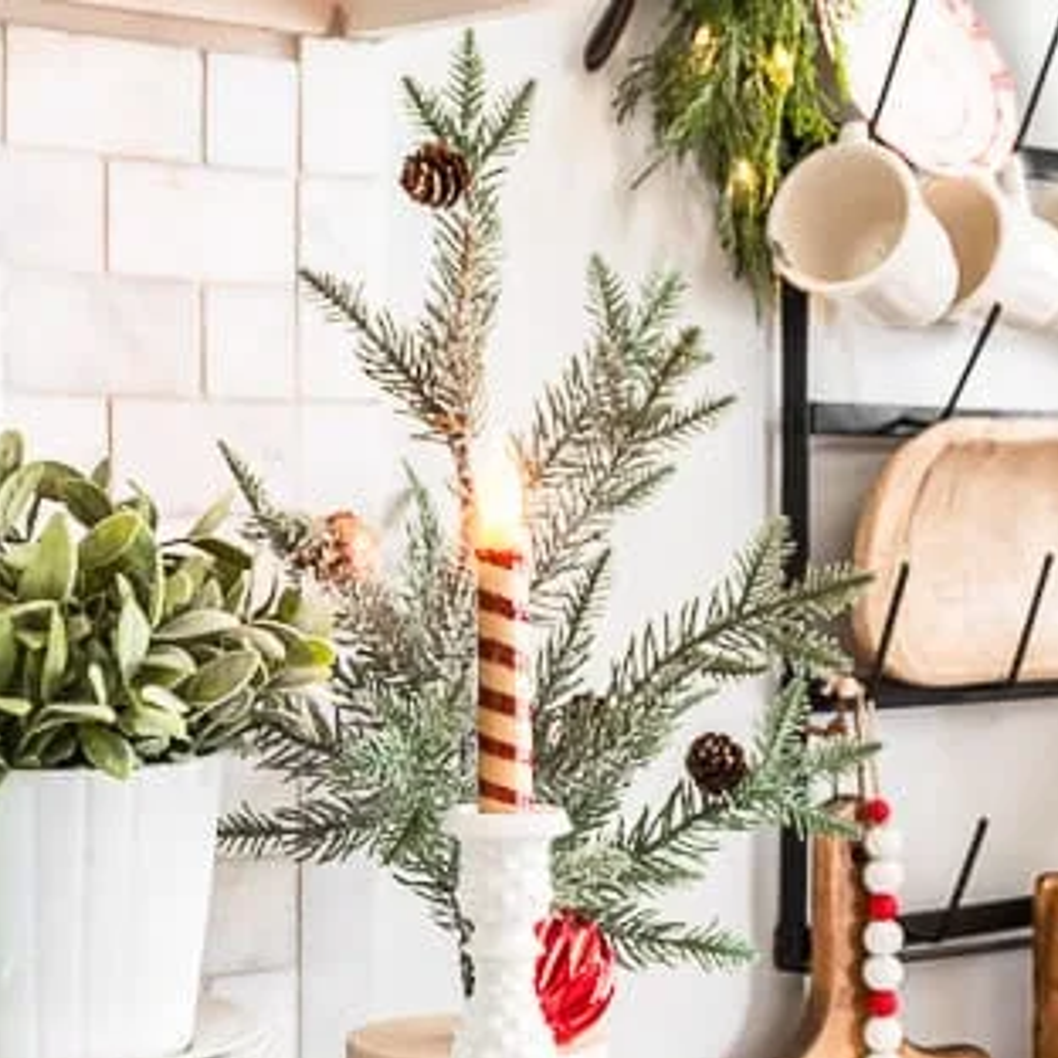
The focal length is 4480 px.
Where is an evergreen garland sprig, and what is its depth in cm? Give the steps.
Pixel: (571, 537)
Edges: (462, 42), (632, 964)
Span in pixels = sqrt((632 - 462)^2 + (964 - 42)^2) = 938 px
Actual span ≈ 45.1 cm
Distance = focal length * actual span / span in pixels = 4480 * 45.1 / 938 = 215.4 cm
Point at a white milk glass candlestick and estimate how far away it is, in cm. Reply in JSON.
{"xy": [496, 1042], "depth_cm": 201.0}
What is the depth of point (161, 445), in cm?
222.5
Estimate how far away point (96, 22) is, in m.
2.17
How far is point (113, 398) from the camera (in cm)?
220.5
